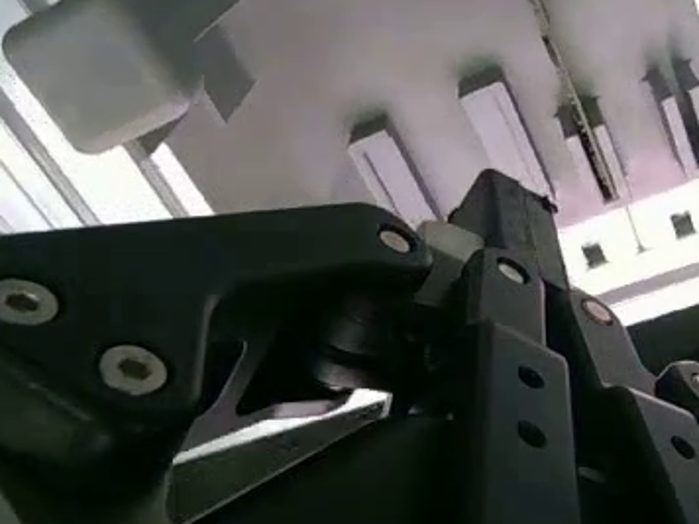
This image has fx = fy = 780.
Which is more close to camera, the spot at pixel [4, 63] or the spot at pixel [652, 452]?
the spot at pixel [652, 452]
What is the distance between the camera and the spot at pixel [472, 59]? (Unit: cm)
approximately 28.6cm
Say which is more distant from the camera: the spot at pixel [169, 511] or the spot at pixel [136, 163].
the spot at pixel [136, 163]
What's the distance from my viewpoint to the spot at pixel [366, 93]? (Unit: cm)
approximately 29.9cm
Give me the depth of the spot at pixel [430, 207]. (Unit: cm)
approximately 31.4cm
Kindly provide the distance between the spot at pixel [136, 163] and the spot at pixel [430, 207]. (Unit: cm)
approximately 12.6cm
